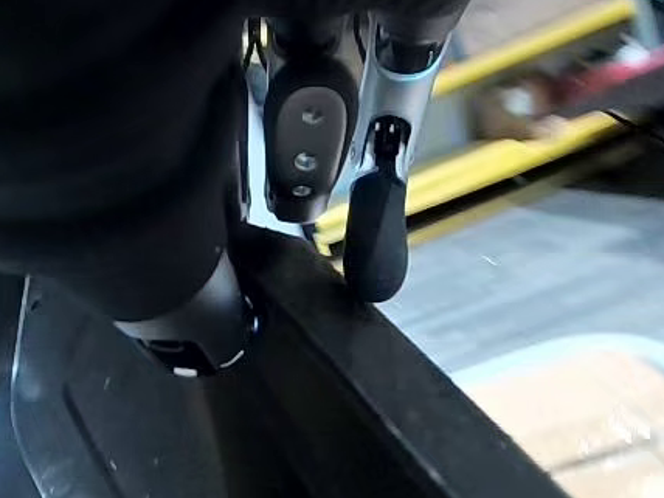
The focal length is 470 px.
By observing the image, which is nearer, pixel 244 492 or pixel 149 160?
pixel 149 160

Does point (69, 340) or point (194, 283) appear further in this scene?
point (69, 340)

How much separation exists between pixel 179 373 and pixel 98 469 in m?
0.09

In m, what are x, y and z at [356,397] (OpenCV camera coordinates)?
(0.004, 0.029, 0.094)

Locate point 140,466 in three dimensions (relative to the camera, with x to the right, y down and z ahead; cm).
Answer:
(-6.4, 7.3, 15.0)

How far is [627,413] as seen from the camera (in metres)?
0.23

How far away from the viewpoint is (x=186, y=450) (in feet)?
0.43

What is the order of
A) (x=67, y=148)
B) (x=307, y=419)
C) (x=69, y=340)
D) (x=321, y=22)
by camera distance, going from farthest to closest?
(x=69, y=340) → (x=307, y=419) → (x=321, y=22) → (x=67, y=148)

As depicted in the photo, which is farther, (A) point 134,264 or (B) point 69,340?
(B) point 69,340

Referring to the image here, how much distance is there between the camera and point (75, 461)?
6.69 inches

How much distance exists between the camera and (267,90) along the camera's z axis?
0.302 feet

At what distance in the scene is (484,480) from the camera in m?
0.09

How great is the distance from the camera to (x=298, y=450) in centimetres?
10.8

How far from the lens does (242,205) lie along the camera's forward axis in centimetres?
9.8

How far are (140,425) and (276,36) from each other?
0.423 ft

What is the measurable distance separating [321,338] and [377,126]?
4.7cm

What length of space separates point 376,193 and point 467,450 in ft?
0.17

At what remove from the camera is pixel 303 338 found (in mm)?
102

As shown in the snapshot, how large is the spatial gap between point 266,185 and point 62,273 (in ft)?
0.18

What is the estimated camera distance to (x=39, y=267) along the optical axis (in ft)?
0.21

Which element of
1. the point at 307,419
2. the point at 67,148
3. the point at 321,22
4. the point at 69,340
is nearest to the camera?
the point at 67,148

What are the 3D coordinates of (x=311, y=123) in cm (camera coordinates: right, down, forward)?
(-0.5, -2.6, 9.7)

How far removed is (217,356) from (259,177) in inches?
1.71
